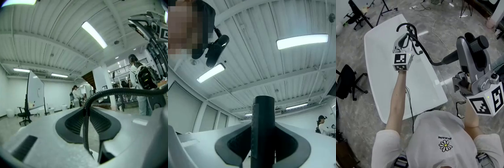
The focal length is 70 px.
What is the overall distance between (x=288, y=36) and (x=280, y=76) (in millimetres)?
1113

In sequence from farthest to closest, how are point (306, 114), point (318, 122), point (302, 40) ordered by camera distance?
point (306, 114) → point (318, 122) → point (302, 40)

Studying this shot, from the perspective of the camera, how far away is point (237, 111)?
386.9 centimetres

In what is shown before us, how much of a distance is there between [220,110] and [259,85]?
118.03 inches

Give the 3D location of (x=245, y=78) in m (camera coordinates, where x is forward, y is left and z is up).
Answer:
(2.198, 0.209, 0.180)

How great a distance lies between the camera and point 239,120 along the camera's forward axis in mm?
4594

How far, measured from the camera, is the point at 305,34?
1055 millimetres

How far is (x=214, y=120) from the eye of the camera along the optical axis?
319.1 centimetres

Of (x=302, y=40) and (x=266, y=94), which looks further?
(x=266, y=94)

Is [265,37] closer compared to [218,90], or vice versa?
[265,37]

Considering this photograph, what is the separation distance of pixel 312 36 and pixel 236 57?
1751mm

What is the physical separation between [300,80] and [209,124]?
178.87 inches

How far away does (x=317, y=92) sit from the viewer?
236.9 centimetres

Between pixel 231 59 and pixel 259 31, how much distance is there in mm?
955

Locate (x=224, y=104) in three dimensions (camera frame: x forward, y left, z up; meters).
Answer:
(3.612, 1.573, -1.118)

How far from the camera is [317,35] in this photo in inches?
30.43

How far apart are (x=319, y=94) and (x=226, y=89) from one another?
4.19 m

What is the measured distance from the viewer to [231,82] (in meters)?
2.36

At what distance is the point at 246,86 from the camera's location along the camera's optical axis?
230.3 cm

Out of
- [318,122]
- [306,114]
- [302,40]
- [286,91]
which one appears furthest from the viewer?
[306,114]

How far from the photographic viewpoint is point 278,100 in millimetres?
3019

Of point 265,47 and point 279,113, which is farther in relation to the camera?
point 279,113

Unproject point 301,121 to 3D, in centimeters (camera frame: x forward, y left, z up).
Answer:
(298.1, -292.0, -226.3)
